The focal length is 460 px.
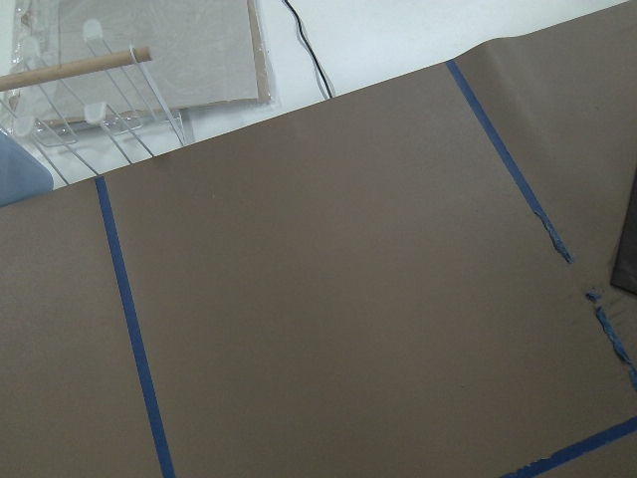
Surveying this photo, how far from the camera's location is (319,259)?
44.8cm

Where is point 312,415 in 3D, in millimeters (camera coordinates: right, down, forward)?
(-6, 151, 401)

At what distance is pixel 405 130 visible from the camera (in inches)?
19.44

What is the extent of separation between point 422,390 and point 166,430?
225mm

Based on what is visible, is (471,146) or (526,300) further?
(471,146)

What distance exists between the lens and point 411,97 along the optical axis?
50.8 centimetres

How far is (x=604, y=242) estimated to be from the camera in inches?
17.63

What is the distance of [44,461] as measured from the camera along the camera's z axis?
1.289ft

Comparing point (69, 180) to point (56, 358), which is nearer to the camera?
point (56, 358)

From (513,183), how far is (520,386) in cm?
19.8

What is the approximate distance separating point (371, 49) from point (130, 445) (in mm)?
571

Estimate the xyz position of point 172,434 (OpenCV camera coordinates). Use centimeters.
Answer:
(-12.6, 16.6, 39.8)

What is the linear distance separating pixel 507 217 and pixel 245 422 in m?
0.314

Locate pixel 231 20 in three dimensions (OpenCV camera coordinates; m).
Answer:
(-0.126, -0.320, 0.669)

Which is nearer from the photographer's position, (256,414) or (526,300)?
(256,414)

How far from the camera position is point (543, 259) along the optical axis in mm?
443

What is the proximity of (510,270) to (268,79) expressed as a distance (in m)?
0.410

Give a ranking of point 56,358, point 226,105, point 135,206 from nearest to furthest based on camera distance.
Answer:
point 56,358
point 135,206
point 226,105

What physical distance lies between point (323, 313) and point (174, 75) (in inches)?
16.33

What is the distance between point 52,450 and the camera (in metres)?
0.396

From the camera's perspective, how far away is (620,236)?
1.475ft

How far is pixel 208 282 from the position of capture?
44.3cm

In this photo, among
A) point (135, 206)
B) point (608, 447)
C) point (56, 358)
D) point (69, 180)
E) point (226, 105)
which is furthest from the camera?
point (226, 105)
